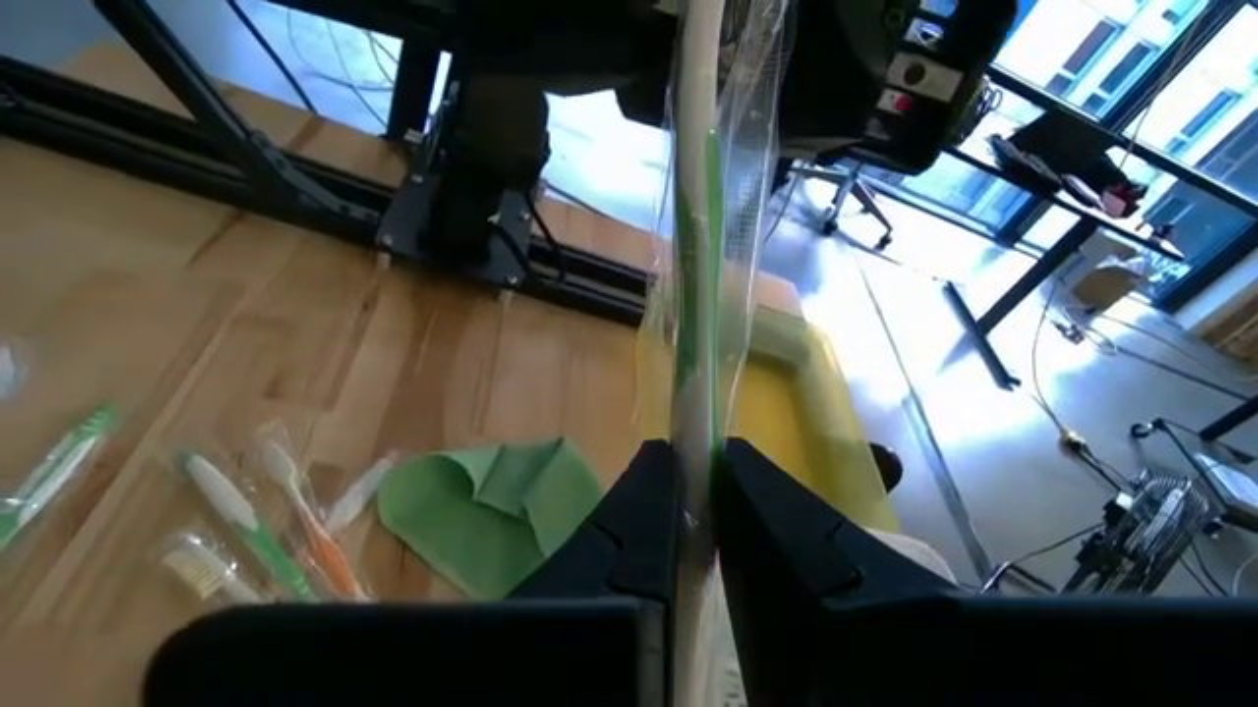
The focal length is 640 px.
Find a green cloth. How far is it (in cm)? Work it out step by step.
Pixel: (482, 507)
Opposite edges: (425, 558), (541, 443)
Size in pixels = √((541 - 425)² + (558 - 443)²) = 163 px
Real size ≈ 11.2 cm
Distance from the camera = focal length · real size / size in pixels = 640 · 11.2 / 163 = 44.0 cm
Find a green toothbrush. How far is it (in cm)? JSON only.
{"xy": [225, 497], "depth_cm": 35.1}
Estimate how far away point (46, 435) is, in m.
0.338
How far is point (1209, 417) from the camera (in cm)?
352.3
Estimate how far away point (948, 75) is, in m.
0.189
